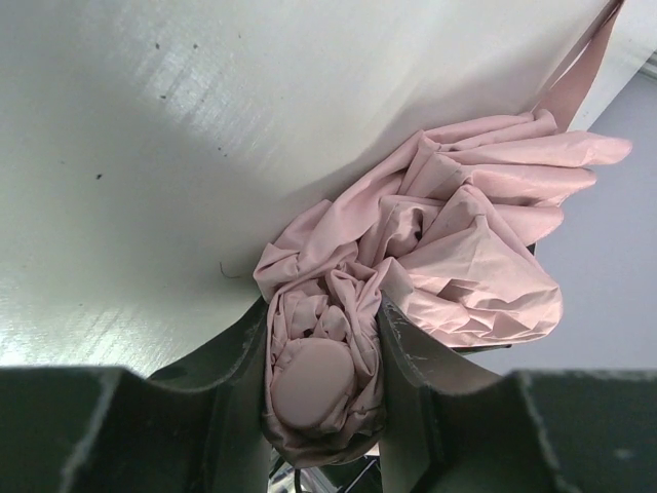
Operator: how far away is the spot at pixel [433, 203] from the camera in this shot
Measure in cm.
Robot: It's 15.3 centimetres away.
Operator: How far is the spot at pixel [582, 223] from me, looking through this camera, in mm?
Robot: Roughly 729 millimetres.
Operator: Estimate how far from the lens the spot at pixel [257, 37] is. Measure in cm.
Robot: It's 7.9 centimetres away.
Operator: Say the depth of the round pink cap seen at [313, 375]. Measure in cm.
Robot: 10.4 centimetres, roughly.
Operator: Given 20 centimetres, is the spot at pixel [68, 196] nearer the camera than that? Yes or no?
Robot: Yes.
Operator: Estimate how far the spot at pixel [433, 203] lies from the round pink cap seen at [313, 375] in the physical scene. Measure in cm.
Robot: 8.2 centimetres or so.
